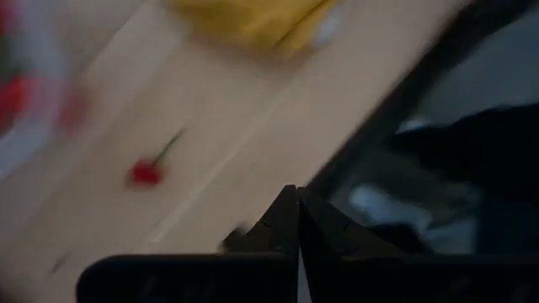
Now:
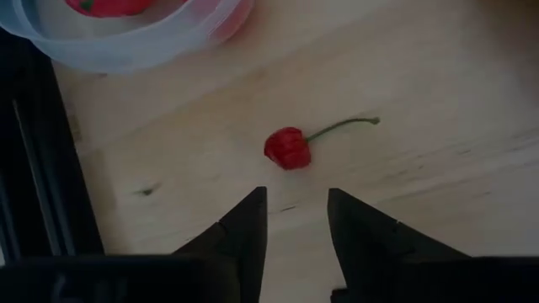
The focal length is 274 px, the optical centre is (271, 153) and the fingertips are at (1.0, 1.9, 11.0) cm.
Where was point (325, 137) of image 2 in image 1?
[165, 155]
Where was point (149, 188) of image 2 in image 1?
[59, 262]
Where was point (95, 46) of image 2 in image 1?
out of view
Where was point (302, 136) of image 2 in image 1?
[149, 162]
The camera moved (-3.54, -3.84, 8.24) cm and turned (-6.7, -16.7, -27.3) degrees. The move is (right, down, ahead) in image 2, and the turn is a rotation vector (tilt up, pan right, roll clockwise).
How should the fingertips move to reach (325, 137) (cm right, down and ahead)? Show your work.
Same point in image 1: (165, 155)
Lens distortion: small
Without the rotation = (165, 155) rotated by (6.7, 16.7, 27.3) degrees = (264, 96)
Shift in x = 264 - 325 = -61 px
Pixels from centre = 264 - 271 = -7 px
Depth = (focal length × move right - pixels from centre × move ahead) / shift = (274 × (-3.54) - (-7) × 8.24) / (-61) = (-969.96 - (-57.68)) / (-61) = -912.28 / (-61) = 15.0 cm
Right of the camera = (x - centre x) × depth / focal length = (325 - 271) × 15.0 / 274 = 3.0 cm
Down from the camera = (y - centre y) × depth / focal length = (137 - 153) × 15.0 / 274 = -0.9 cm
From the fingertips = (right, down, depth) - fingertips = (3.0, -0.9, 15.0) - (1.0, 1.9, 11.0) = (2.0, -2.8, 4.0) cm
Between the fingers? no
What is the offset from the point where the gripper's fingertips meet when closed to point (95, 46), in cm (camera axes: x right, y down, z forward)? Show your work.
Same point in image 1: out of view, so can't triangulate
Depth ≈ 13.9 cm
Right of the camera = (x - centre x) × depth / focal length = (95 - 271) × 13.9 / 274 = -8.9 cm
Down from the camera = (y - centre y) × depth / focal length = (46 - 153) × 13.9 / 274 = -5.4 cm
From the fingertips = (right, down, depth) - fingertips = (-8.9, -5.4, 13.9) - (1.0, 1.9, 11.0) = (-9.9, -7.3, 2.9) cm
Between the fingers? no
